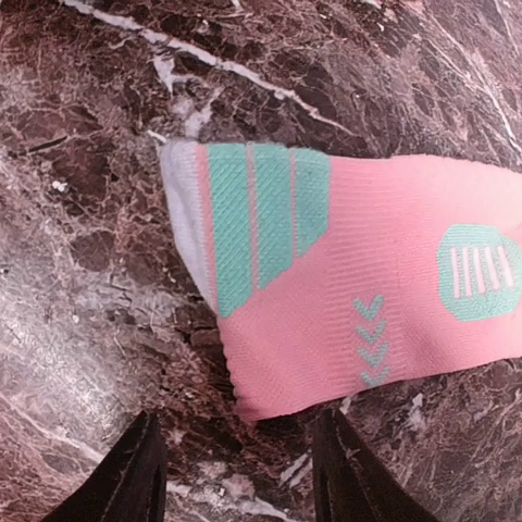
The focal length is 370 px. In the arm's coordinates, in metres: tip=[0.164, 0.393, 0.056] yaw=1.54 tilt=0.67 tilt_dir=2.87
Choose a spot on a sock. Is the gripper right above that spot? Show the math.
Sock: pixel (350, 276)
Where the gripper would land: (219, 418)
Gap right in the picture ≈ 0.042 m
Gap up in the picture ≈ 0.051 m
Picture right, in the arm's axes = (cos(yaw), sin(yaw)) = (cos(1.54), sin(1.54)) = (0.031, 1.000)
Picture up, in the arm's axes = (-sin(yaw), cos(yaw)) = (-1.000, 0.031)
Move = gap right × picture right + gap up × picture up = 0.042 × (0.031, 1.000) + 0.051 × (-1.000, 0.031) = (-0.050, 0.044) m
New position = tip + move = (0.164, 0.393) + (-0.050, 0.044) = (0.114, 0.437) m
Distance to move = √((-0.050)² + 0.044²) = 0.067 m
Lined up (within 0.02 m)? 0.067 ≥ 0.02, so no
